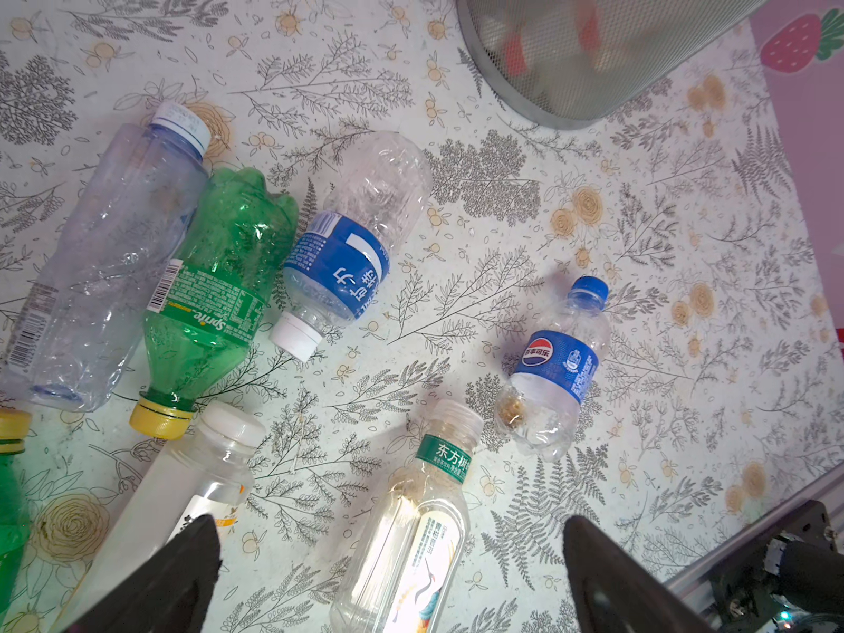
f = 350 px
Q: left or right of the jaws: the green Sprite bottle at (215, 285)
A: Left
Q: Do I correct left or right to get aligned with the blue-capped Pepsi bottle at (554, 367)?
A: Right
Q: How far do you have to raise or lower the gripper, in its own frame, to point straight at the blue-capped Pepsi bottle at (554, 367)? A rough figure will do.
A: 6 centimeters down
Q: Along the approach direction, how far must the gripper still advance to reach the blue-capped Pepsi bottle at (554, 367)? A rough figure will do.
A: Roughly 17 centimeters
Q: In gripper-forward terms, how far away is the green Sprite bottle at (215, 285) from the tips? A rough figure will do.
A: Roughly 13 centimeters
